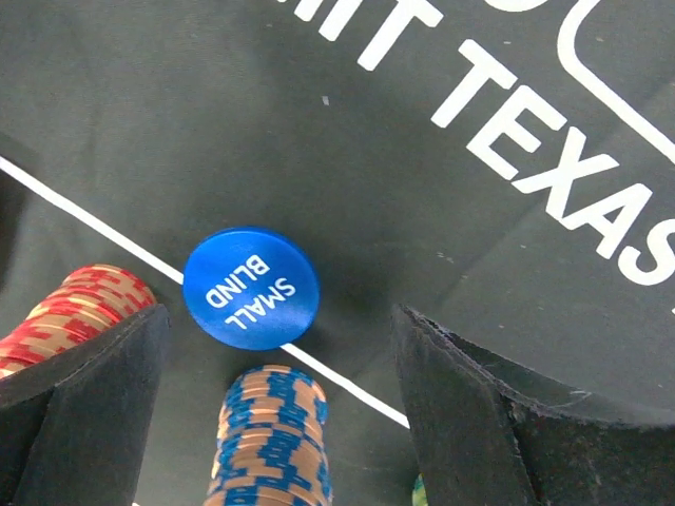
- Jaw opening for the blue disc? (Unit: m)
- 0.049 m
